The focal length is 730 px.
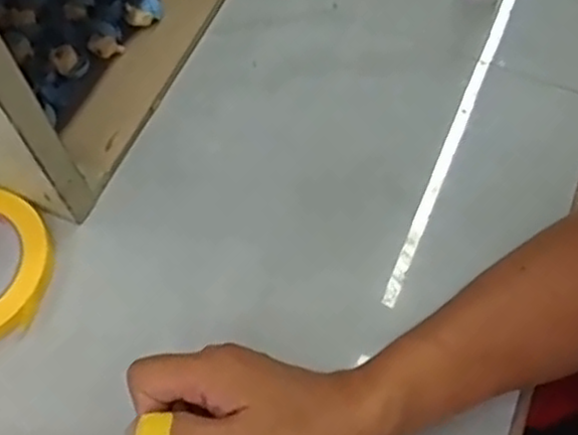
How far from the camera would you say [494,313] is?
413 millimetres

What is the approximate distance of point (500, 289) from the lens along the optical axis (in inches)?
16.73

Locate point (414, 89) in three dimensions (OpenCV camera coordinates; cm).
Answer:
(9.6, -9.8, 55.0)

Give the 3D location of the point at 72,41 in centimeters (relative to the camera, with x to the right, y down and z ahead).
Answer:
(-16.4, -13.4, 56.8)

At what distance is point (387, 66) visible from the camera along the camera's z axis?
55.7cm

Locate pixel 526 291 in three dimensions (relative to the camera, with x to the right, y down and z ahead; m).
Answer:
(0.138, 0.043, 0.420)

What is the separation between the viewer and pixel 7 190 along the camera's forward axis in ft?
1.694

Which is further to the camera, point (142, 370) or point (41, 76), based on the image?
point (41, 76)

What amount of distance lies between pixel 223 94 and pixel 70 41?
0.123m

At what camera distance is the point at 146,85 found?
557 millimetres

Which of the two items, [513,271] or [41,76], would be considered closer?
[513,271]

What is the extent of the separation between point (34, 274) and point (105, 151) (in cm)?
9.5

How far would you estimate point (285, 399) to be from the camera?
37.8 cm

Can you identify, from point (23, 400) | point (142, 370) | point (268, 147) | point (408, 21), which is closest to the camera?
point (142, 370)

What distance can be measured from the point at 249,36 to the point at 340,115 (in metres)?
0.100

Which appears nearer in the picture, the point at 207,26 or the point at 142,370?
the point at 142,370

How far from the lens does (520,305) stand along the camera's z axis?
416 mm

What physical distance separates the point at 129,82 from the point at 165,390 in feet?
0.829

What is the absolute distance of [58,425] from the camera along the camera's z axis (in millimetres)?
466

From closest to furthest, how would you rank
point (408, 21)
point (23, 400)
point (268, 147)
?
point (23, 400) < point (268, 147) < point (408, 21)

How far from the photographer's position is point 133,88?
1.813 ft

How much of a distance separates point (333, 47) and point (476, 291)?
0.238m

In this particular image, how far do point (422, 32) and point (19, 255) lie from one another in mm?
359
